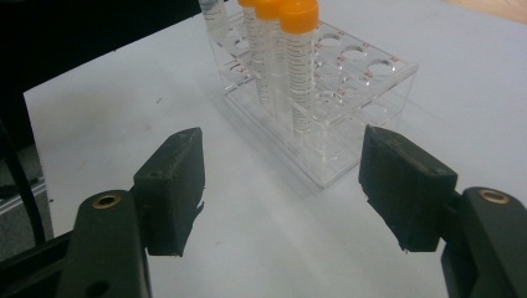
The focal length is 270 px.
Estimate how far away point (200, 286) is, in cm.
17.6
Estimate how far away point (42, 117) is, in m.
0.306
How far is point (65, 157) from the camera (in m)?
0.264
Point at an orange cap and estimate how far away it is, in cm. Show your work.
Pixel: (302, 21)
Opposite edges: (280, 16), (317, 16)
Apparent size = 317 - 280 = 37 px
Real size ≈ 1.9 cm
Depth = focal length * real size / apparent size = 270 * 1.9 / 37 = 13.9 cm
